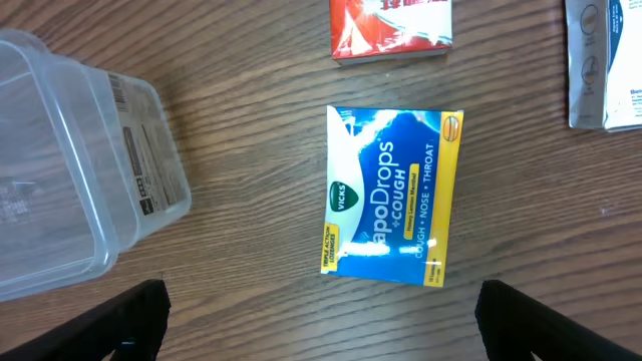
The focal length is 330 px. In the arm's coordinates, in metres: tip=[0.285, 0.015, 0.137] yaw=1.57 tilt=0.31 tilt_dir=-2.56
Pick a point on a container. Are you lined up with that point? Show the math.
Container: pixel (94, 189)
Where the gripper would land: (350, 204)
Error right in the picture ≈ -0.112 m
Error up in the picture ≈ 0.020 m
Picture right, in the arm's axes = (cos(yaw), sin(yaw)) = (cos(1.57), sin(1.57)) = (0.001, 1.000)
Picture up, in the arm's axes = (-sin(yaw), cos(yaw)) = (-1.000, 0.001)
Move = error right × picture right + error up × picture up = -0.112 × (0.001, 1.000) + 0.020 × (-1.000, 0.001) = (-0.020, -0.112) m
New position = tip + move = (0.285, 0.015) + (-0.020, -0.112) = (0.265, -0.097) m
Length of the move = √((-0.020)² + (-0.112)²) = 0.114 m
Lined up (within 0.02 m)? 0.114 ≥ 0.02, so no
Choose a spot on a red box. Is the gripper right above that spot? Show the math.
Red box: pixel (384, 29)
Where the gripper would land: (350, 204)
Error right in the picture ≈ 0.018 m
Error up in the picture ≈ 0.105 m
Picture right, in the arm's axes = (cos(yaw), sin(yaw)) = (cos(1.57), sin(1.57)) = (0.001, 1.000)
Picture up, in the arm's axes = (-sin(yaw), cos(yaw)) = (-1.000, 0.001)
Move = error right × picture right + error up × picture up = 0.018 × (0.001, 1.000) + 0.105 × (-1.000, 0.001) = (-0.105, 0.018) m
New position = tip + move = (0.285, 0.015) + (-0.105, 0.018) = (0.180, 0.033) m
Length of the move = √((-0.105)² + 0.018²) = 0.107 m
Lined up (within 0.02 m)? 0.107 ≥ 0.02, so no
